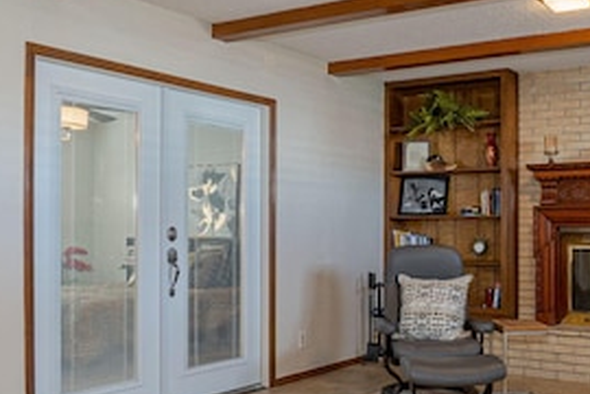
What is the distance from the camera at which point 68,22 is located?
160 inches

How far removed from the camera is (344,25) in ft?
15.5

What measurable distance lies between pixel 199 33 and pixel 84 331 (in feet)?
6.47

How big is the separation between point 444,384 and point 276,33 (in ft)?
8.02

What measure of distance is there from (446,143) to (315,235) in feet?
5.27

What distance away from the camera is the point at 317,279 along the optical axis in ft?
18.4

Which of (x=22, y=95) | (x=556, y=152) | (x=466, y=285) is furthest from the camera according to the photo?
(x=556, y=152)

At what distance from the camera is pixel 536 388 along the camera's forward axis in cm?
479

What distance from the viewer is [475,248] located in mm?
6043

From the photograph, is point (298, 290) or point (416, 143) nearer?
point (298, 290)

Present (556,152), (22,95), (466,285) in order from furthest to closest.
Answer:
1. (556,152)
2. (466,285)
3. (22,95)

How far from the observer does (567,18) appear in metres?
4.35

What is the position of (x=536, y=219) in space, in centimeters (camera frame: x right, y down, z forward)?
(197, 19, 557)

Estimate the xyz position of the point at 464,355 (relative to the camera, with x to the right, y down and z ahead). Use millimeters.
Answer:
(1013, 942, 4092)

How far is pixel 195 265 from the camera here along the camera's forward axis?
15.5 ft

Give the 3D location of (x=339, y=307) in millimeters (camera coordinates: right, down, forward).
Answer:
(387, 906, 5804)

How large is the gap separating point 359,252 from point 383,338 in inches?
41.8

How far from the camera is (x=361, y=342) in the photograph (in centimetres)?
602

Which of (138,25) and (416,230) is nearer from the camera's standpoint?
(138,25)

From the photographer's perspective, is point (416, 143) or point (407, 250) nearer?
point (407, 250)

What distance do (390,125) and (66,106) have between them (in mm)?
3094

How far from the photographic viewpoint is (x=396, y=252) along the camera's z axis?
492 cm

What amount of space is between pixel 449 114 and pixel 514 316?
1776mm
